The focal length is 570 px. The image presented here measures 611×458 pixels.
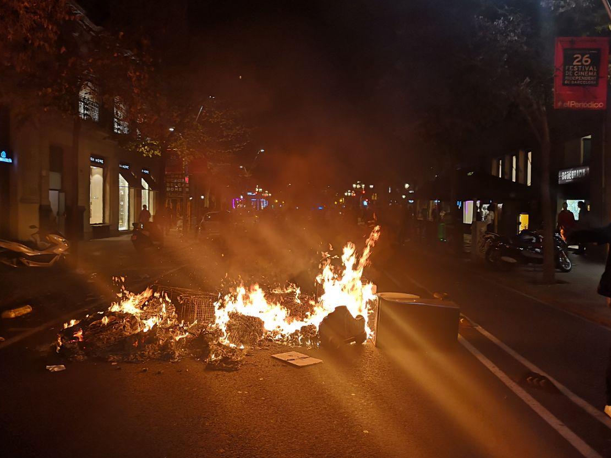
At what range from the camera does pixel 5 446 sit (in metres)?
4.18

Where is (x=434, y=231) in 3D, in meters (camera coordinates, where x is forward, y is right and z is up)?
(28.57, 6.42, -0.12)

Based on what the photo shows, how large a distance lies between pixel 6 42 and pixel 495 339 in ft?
29.2

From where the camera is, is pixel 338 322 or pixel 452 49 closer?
pixel 338 322

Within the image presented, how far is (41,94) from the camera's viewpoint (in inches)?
478

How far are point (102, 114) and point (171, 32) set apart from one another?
975 centimetres

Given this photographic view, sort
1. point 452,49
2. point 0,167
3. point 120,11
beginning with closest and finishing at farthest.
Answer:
point 452,49 → point 0,167 → point 120,11

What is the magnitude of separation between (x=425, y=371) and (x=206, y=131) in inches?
948

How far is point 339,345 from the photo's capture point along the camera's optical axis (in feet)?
24.4

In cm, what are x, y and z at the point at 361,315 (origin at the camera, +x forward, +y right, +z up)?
(844, 82, -127)

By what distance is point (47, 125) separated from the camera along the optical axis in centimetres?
2154

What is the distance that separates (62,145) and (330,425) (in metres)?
22.6

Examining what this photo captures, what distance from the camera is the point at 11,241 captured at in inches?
566

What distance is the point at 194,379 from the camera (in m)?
6.09

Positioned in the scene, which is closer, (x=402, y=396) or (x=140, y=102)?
(x=402, y=396)

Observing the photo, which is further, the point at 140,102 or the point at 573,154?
the point at 573,154

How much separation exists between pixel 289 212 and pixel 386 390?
16.4 metres

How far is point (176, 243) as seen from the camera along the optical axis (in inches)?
1064

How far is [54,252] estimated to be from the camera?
1482cm

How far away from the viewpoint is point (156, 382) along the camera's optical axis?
5941 mm

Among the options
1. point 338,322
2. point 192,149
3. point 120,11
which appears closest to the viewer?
point 338,322

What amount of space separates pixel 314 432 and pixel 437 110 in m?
13.9

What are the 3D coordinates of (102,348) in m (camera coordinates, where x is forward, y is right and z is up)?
(7.00, -2.49, -1.46)
